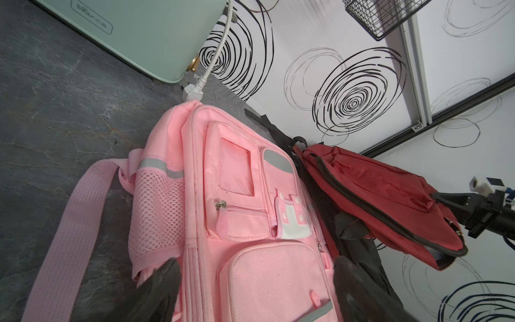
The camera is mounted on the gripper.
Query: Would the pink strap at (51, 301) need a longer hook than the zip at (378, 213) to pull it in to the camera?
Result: no
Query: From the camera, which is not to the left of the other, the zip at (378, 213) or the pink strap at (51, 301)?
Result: the zip
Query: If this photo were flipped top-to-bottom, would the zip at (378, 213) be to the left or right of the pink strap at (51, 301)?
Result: right
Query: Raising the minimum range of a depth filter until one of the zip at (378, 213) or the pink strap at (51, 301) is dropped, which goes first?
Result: the pink strap
